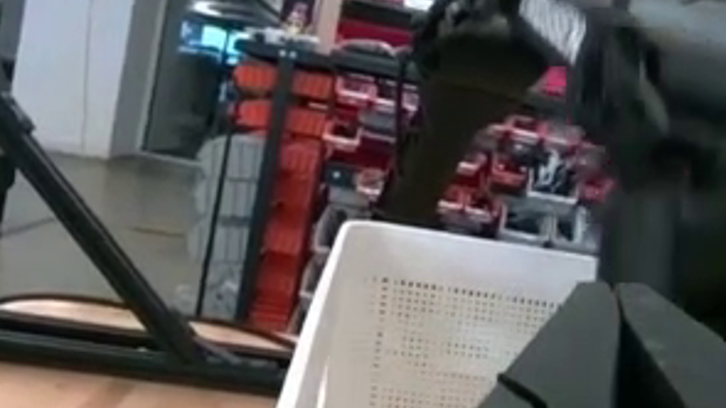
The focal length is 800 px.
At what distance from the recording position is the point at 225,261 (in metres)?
2.508

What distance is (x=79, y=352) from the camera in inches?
28.72

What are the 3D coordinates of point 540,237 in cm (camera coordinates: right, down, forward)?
(47.8, 9.0, 211.3)

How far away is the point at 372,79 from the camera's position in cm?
227.1

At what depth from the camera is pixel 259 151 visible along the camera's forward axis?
8.090 ft

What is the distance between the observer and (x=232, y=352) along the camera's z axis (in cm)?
75.8

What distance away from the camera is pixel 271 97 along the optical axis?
2.483 m

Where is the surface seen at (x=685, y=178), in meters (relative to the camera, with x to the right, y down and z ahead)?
(0.114, -0.009, 0.268)

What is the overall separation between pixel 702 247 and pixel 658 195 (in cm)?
2.8

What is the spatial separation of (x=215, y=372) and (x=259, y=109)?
6.044ft

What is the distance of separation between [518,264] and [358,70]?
1941 mm

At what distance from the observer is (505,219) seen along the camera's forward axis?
2.173 m

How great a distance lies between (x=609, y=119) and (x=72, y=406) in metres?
0.506

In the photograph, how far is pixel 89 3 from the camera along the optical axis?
474.5cm

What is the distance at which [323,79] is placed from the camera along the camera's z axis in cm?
238.7

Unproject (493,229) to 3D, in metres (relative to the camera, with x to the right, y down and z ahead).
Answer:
(0.365, 0.071, 2.201)
